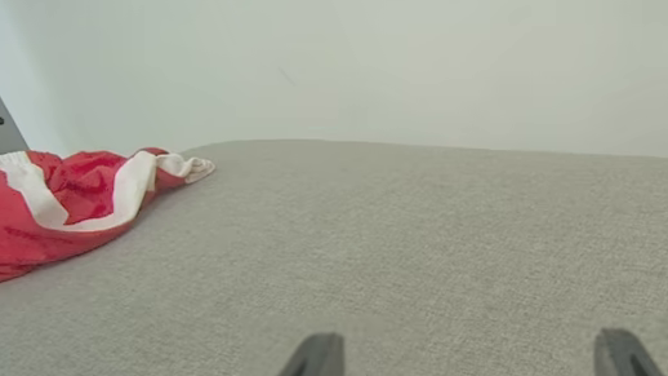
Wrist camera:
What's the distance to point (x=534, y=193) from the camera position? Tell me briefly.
Roughly 36.4 cm from the viewpoint.
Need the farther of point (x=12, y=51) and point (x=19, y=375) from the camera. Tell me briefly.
point (x=12, y=51)
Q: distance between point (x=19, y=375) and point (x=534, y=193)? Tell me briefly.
~28.1 cm
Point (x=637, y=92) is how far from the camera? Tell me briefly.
Maybe 54.6 cm.
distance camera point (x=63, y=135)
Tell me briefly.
Close to 121.2 cm.
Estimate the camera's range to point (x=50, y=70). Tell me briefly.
Approximately 115.4 cm.
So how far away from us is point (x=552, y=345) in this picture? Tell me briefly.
Somewhere near 22.4 cm.
